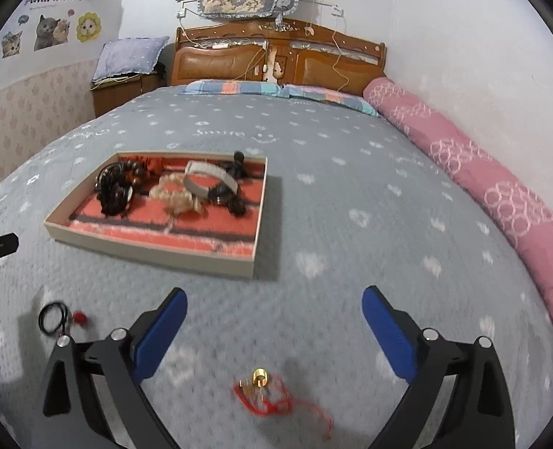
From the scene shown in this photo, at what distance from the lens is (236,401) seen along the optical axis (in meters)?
0.137

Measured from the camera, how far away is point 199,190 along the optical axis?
0.316 meters

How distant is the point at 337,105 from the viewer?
123.4cm

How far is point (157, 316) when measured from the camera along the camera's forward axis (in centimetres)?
7.8

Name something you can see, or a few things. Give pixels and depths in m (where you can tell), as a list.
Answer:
- wooden nightstand (122, 92): 1.251 m
- lilac cushion (131, 57): 1.128 m
- striped pillow (251, 88): 1.205 m
- wide bed (346, 210): 0.352 m
- carved wooden headboard (280, 63): 1.412 m
- long pink bolster (466, 159)

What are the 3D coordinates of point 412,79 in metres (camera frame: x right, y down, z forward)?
(0.929, -0.977, 1.076)

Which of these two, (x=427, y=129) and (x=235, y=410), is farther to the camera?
(x=427, y=129)

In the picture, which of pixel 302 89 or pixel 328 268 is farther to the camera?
pixel 302 89

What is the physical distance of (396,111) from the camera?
3.407 ft

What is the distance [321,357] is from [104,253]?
0.906 ft

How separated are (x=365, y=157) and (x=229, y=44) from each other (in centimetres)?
162.5

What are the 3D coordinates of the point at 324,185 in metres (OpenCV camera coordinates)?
(0.090, -0.074, 0.412)

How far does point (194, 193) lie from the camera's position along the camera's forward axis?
310 mm

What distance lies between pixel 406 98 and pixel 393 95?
106 millimetres

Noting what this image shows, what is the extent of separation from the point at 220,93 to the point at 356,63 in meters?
1.134

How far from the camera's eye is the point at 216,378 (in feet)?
0.495

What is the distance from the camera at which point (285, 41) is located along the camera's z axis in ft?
4.460

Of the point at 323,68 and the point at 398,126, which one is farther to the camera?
the point at 323,68
